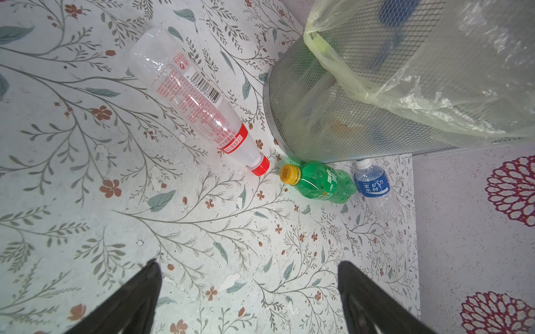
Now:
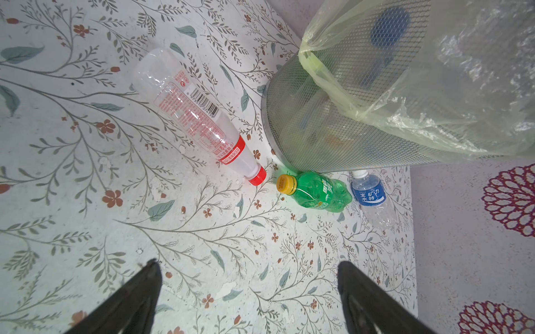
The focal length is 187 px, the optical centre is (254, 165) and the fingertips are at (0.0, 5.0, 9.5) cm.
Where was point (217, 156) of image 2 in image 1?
[219, 145]
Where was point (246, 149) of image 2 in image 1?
[249, 137]
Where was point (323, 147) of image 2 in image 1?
[329, 135]
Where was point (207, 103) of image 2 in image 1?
[208, 87]
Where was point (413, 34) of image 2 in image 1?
[430, 5]
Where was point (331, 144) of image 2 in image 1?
[337, 131]
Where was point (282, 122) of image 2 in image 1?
[285, 110]
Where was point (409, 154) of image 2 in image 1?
[420, 139]
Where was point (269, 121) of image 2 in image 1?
[272, 110]
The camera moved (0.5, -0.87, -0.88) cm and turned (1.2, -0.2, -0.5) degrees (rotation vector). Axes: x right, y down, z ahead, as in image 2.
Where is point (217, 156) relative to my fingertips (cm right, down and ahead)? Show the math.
In image 1: (219, 145)
Lens distortion: small
Without the rotation = (219, 145) rotated by (-1.2, 0.2, 0.5) degrees = (220, 149)
Disparity in y = 149 - 156 = -7 px, too small to triangulate
Estimated depth ≈ 24.4 cm
Right of the camera = (x - centre x) * depth / focal length = (217 - 254) * 24.4 / 187 = -4.8 cm
Down from the camera = (y - centre y) * depth / focal length = (156 - 165) * 24.4 / 187 = -1.2 cm
Offset = (right, down, depth) - fingertips = (-4.8, -1.2, 24.4) - (0.0, 5.0, 9.5) = (-4.8, -6.2, 14.9) cm
Between the fingers? no
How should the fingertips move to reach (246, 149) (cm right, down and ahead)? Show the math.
In image 1: (249, 137)
Lens distortion: small
Without the rotation = (249, 137) rotated by (-1.2, 0.2, 0.5) degrees = (250, 141)
Disparity in y = 141 - 149 = -8 px, too small to triangulate
Estimated depth ≈ 25.9 cm
Right of the camera = (x - centre x) * depth / focal length = (246 - 254) * 25.9 / 187 = -1.1 cm
Down from the camera = (y - centre y) * depth / focal length = (149 - 165) * 25.9 / 187 = -2.2 cm
Offset = (right, down, depth) - fingertips = (-1.1, -2.2, 25.9) - (0.0, 5.0, 9.5) = (-1.1, -7.2, 16.4) cm
Between the fingers? no
